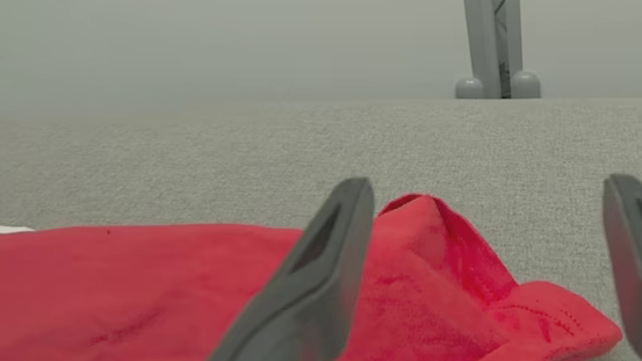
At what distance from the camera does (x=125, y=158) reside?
465mm

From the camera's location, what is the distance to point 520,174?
33.4 cm

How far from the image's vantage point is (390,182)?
35.5 cm

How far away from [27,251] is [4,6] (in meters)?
0.744

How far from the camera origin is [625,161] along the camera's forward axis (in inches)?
12.63

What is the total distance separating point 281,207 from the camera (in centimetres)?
36.0

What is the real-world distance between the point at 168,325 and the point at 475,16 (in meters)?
0.578

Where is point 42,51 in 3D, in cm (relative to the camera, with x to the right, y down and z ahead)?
(-39.2, -19.0, 94.7)

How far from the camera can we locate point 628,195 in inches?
3.39

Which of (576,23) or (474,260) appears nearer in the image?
(474,260)

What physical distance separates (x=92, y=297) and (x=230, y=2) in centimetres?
59.9

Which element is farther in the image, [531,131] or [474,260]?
[531,131]

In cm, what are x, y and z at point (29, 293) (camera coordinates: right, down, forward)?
(-11.8, 4.6, 28.2)

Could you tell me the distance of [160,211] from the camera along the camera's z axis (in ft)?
1.273

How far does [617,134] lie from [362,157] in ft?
0.566

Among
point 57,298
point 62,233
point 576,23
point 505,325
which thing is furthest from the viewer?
point 576,23

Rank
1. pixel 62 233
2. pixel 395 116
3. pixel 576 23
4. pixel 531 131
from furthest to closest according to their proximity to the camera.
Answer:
pixel 576 23
pixel 395 116
pixel 531 131
pixel 62 233

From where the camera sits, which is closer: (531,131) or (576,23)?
(531,131)

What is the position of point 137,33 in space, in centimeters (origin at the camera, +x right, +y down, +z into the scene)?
(-24.5, -20.5, 87.1)

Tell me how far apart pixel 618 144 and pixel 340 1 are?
47.6cm

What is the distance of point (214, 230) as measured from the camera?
0.835 ft

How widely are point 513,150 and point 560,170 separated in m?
0.040

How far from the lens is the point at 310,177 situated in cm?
38.4
